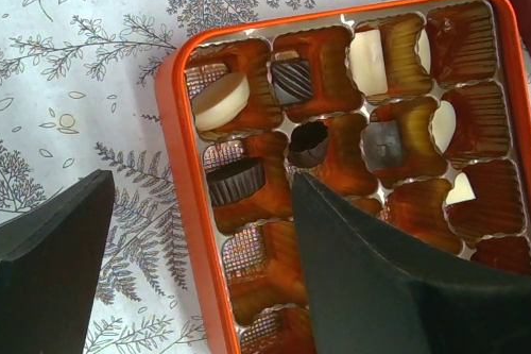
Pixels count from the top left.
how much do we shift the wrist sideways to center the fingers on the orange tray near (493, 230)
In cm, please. Right: 16.0 centimeters
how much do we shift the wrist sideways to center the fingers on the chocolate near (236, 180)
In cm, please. Right: 1.6 centimeters
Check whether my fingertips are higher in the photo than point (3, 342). Yes
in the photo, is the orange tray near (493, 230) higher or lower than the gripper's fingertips Lower
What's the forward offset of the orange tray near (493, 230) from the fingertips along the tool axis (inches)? About 1.3 inches
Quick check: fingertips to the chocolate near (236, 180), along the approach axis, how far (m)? About 0.043 meters
